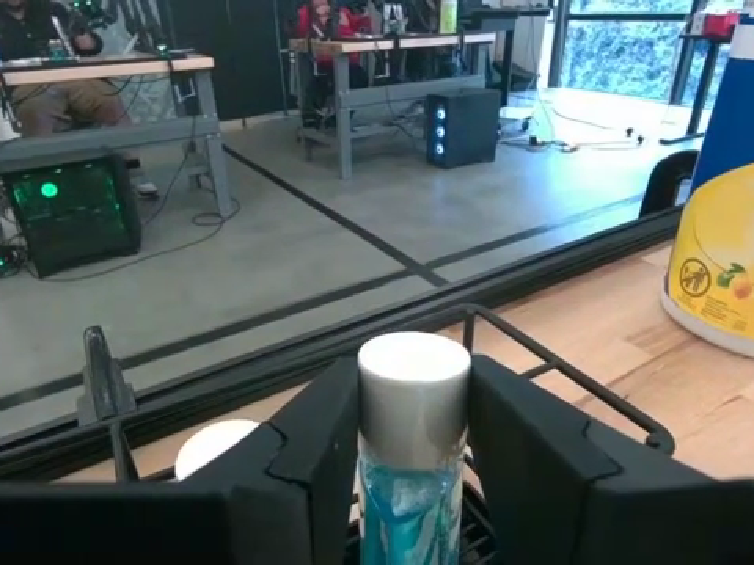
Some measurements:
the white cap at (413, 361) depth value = 3.9 inches.
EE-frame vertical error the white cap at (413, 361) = 0.3 inches up.
